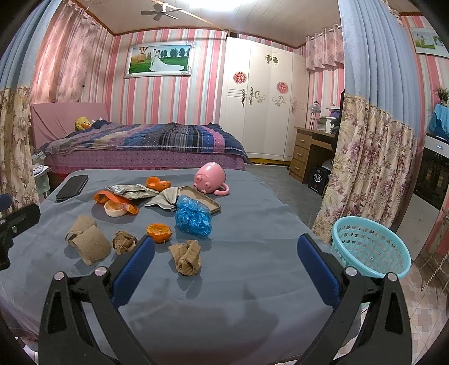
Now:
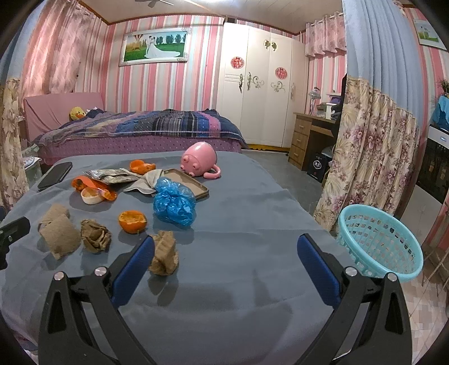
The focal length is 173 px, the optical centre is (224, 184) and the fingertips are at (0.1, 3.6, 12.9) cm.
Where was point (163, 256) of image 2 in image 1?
[192, 259]
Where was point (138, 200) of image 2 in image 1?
[159, 214]
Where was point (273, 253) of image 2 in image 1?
[276, 258]
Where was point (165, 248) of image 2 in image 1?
[194, 253]
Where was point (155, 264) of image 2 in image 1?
[184, 266]
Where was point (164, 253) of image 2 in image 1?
[193, 257]
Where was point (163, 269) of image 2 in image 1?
[191, 270]
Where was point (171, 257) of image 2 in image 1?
[197, 260]
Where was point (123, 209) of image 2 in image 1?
[148, 222]
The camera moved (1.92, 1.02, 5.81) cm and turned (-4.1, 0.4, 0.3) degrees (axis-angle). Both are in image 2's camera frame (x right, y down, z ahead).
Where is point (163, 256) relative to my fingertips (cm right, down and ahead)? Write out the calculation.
Match in image 1: (192, 259)
Lens distortion: too large to triangulate
Estimated depth ≈ 15.7 cm
Right of the camera ≈ -6.2 cm
Down from the camera ≈ 7.3 cm
Offset = (right, down, depth) − fingertips = (-6.2, 7.3, 15.7) − (0.1, 3.6, 12.9) = (-6.3, 3.7, 2.8) cm
Between the fingers? no
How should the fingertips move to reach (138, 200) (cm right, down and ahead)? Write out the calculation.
Match in image 1: (159, 214)
Lens distortion: too large to triangulate
Estimated depth ≈ 30.3 cm
Right of the camera ≈ -16.6 cm
Down from the camera ≈ 3.1 cm
Offset = (right, down, depth) − fingertips = (-16.6, 3.1, 30.3) − (0.1, 3.6, 12.9) = (-16.7, -0.5, 17.4) cm
Between the fingers? no
